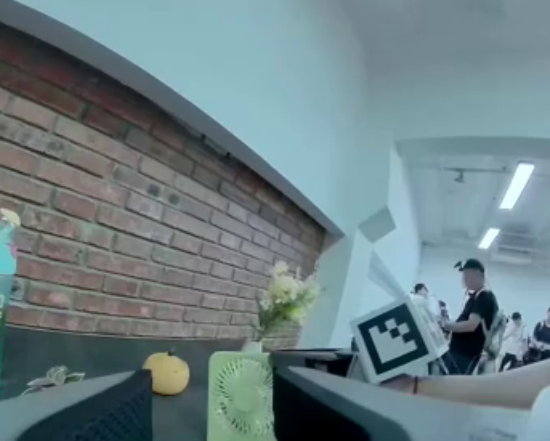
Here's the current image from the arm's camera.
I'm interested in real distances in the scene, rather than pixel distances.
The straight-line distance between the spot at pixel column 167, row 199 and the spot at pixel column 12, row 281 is 51.3 centimeters.
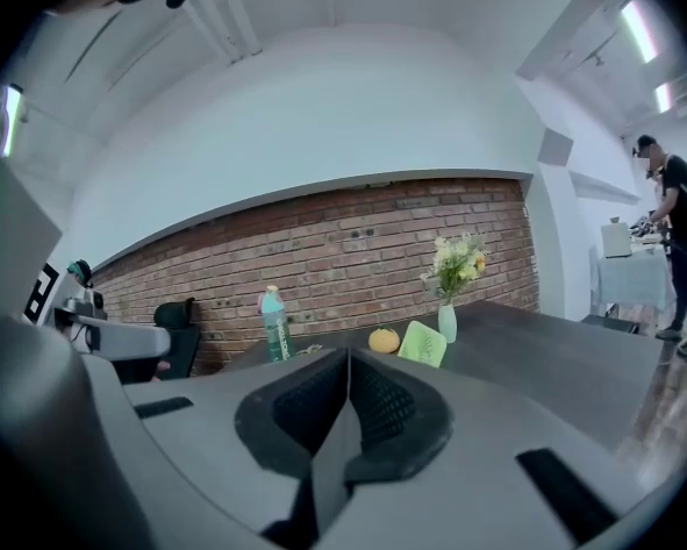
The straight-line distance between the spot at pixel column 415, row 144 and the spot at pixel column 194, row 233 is 130.8 centimeters.
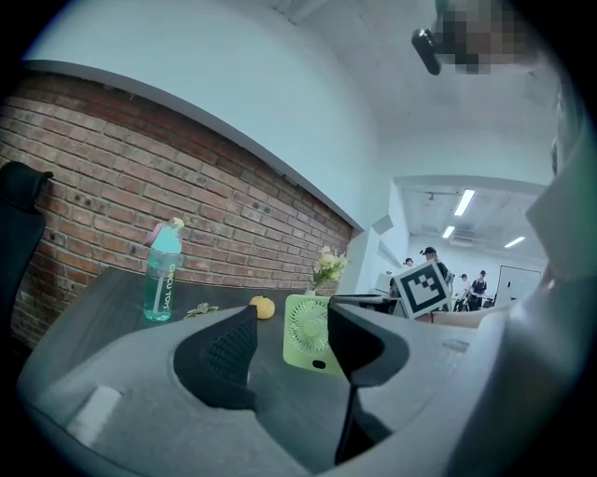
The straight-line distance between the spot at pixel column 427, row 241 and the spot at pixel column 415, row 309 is 656.8 centimeters.
